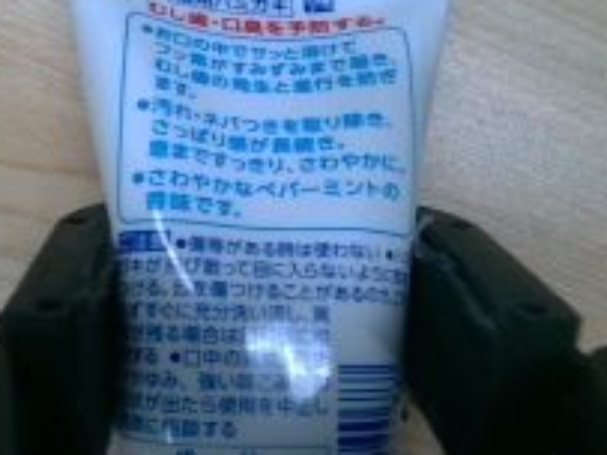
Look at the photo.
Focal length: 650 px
Input: Guess how far the point at [602, 291] is from the lens. Answer in cm. Answer in a sentence.
Output: The z-distance from the camera to the point at [602, 291] is 11.9 cm.
Input: Estimate the camera's range to the point at [354, 438]. Answer in cm. Answer in a sentence.
Output: In this image, the depth of the point at [354, 438] is roughly 7.5 cm.
Input: Tell me the distance between the camera and the toothpaste tube located at [255, 175]. Answer in cm. Answer in a sentence.
Output: The estimated depth of the toothpaste tube located at [255, 175] from the camera is 7.8 cm.
Input: Depth to the point at [58, 411], please. Answer in cm. Answer in a sentence.
Output: In camera coordinates, the point at [58, 411] has a depth of 6.6 cm.
Input: I'm trying to figure out how much farther back the point at [46, 166] is than the point at [174, 261]. Any idea? Answer in cm. Answer in a sentence.
Output: Along the optical axis, the point at [46, 166] is offset behind the point at [174, 261] by 3.0 cm.
Input: Estimate depth: the point at [491, 267]. Answer in cm. Answer in a sentence.
Output: The distance between the lens and the point at [491, 267] is 7.9 cm.
Input: Work out how far the point at [491, 267] is from the toothpaste tube located at [255, 175]. Answer in cm. Answer in a sentence.
Output: The point at [491, 267] and the toothpaste tube located at [255, 175] are 3.0 cm apart.
